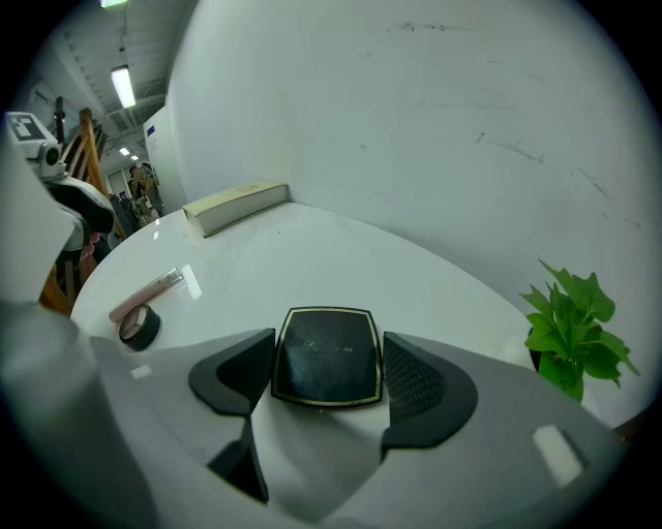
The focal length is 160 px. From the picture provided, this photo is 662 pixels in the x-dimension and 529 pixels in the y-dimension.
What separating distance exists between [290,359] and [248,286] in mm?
101

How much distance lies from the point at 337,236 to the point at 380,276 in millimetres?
99

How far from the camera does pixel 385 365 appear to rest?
0.086m

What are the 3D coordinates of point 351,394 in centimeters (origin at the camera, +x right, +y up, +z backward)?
(1.1, -7.8, -7.3)

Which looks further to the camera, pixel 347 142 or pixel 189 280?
pixel 347 142

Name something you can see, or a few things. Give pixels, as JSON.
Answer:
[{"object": "pink tube", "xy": [152, 290]}]

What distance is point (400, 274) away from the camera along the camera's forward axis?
0.171 m

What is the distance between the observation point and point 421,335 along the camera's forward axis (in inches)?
4.51

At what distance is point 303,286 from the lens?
15.9cm

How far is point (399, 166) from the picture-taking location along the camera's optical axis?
19.3 centimetres

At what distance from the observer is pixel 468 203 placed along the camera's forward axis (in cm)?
15.9

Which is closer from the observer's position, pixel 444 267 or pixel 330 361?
pixel 330 361

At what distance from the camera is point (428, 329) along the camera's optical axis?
0.117 meters

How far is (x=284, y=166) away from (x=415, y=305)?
37.9 cm

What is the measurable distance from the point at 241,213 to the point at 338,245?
22.3 cm

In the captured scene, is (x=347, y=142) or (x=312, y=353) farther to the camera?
(x=347, y=142)

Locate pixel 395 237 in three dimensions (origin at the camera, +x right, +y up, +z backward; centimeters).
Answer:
(10.1, 3.6, -23.6)

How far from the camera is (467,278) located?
16.3cm
